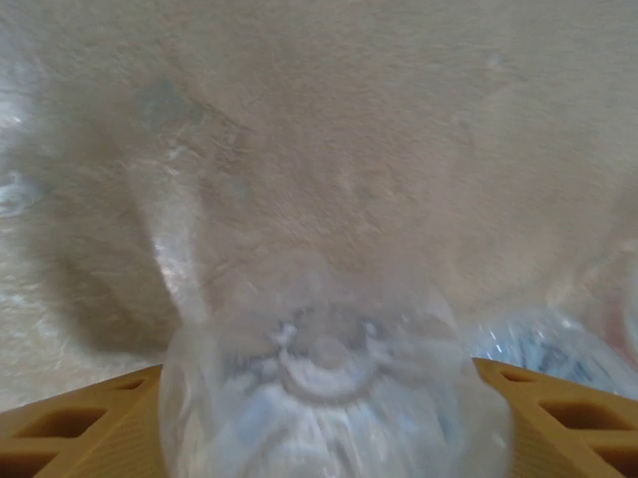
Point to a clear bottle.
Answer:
(329,388)

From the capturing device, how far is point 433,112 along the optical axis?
75mm

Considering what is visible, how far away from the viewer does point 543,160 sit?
90 millimetres

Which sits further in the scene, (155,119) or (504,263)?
(504,263)

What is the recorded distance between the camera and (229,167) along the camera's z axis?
0.071 m

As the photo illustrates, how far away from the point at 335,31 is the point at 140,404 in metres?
0.075

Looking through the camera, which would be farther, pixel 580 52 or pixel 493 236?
pixel 493 236

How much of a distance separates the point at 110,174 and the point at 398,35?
0.179ft

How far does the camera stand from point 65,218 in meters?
0.069

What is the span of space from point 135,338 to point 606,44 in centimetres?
11.8

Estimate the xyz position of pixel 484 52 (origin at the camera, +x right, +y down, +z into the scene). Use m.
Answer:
(0.031, -0.034, 0.071)

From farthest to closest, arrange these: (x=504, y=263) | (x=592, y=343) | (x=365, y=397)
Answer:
(x=592, y=343) > (x=504, y=263) > (x=365, y=397)

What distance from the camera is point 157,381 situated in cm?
8.1

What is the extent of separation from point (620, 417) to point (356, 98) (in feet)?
0.229

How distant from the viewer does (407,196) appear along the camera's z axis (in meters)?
0.086

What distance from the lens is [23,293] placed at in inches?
2.98

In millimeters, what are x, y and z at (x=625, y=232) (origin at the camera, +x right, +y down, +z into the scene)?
(94, -1, 116)

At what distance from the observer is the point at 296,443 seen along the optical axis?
0.076 m
